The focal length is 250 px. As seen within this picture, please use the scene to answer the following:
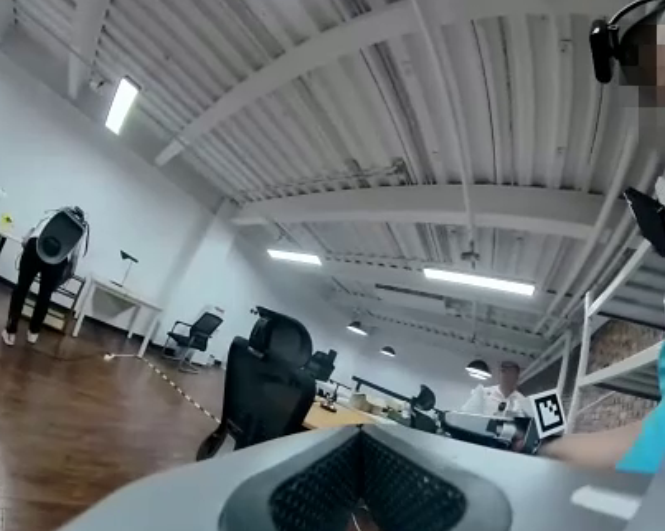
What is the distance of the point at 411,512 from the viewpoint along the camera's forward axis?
0.184ft

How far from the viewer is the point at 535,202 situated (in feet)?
6.955

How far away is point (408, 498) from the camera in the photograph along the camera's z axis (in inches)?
2.33

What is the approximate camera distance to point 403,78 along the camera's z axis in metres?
1.914

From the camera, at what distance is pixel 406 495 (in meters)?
0.060

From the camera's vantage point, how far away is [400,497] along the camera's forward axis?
6.2 centimetres
